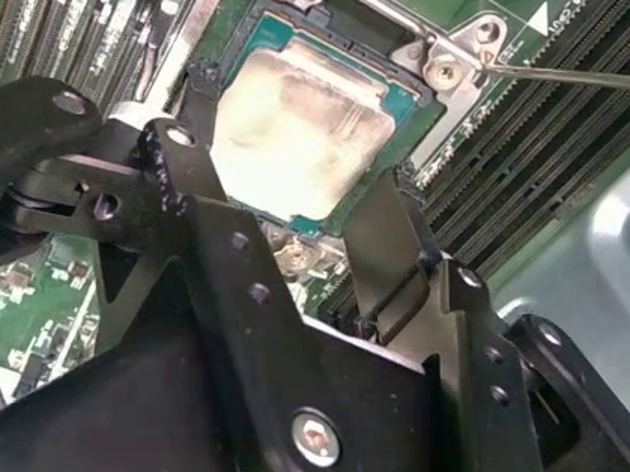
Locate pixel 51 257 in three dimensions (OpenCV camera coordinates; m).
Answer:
(-0.084, 0.007, 0.184)

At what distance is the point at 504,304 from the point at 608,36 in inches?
3.49

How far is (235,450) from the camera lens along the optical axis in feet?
0.210

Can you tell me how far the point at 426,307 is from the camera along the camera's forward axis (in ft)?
0.378

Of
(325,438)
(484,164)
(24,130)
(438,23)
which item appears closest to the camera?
(325,438)

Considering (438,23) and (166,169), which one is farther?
(438,23)

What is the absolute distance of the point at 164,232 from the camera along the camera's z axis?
9.5 cm

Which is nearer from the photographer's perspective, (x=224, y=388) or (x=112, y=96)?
(x=224, y=388)

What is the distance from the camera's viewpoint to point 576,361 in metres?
0.115

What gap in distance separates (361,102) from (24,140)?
3.41 inches

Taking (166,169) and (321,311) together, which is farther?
(321,311)

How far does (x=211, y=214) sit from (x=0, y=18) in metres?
0.086

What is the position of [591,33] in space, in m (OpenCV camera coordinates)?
(0.067, -0.049, 0.148)

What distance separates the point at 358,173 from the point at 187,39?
57mm

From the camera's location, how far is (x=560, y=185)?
178 mm

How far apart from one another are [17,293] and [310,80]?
0.125 metres

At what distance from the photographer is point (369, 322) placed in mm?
132

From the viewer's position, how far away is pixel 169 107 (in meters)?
0.151

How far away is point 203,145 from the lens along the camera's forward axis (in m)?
0.112

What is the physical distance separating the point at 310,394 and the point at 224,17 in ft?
0.326

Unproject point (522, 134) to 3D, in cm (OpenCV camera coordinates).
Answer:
(5.5, -2.8, 16.5)

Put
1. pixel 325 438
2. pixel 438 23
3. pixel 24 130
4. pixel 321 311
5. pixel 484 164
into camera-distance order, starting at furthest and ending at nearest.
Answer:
pixel 321 311, pixel 484 164, pixel 438 23, pixel 24 130, pixel 325 438

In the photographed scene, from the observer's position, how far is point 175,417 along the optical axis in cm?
6.4
